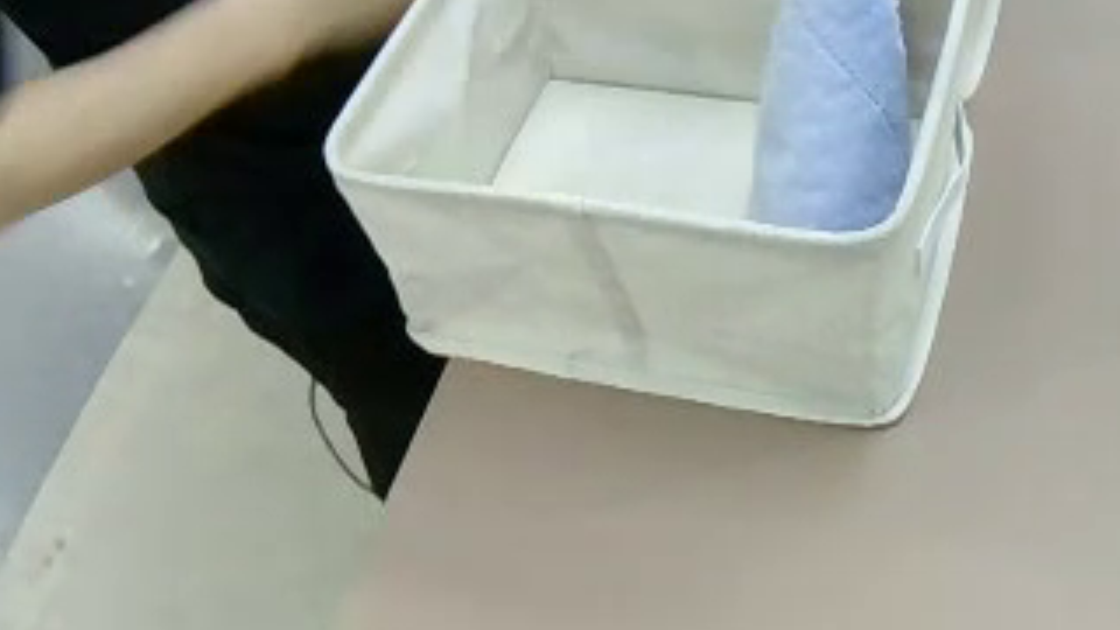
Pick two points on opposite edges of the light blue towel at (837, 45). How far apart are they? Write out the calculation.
True span ≈ 6.4 cm
Opposite edges: (771, 39), (903, 51)
Span in the image = √((903 - 771)² + (51 - 39)²) = 133 px
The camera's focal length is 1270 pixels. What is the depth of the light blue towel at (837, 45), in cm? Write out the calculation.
Distance from the camera = focal length · true span / span in the image = 1270 · 6.4 / 133 = 61.1 cm
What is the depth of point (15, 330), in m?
1.93
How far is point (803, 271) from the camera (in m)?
0.53
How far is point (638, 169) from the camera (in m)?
0.73
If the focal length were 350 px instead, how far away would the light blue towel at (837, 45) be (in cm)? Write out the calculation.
Distance from the camera = focal length · true span / span in the image = 350 · 6.4 / 133 = 16.8 cm
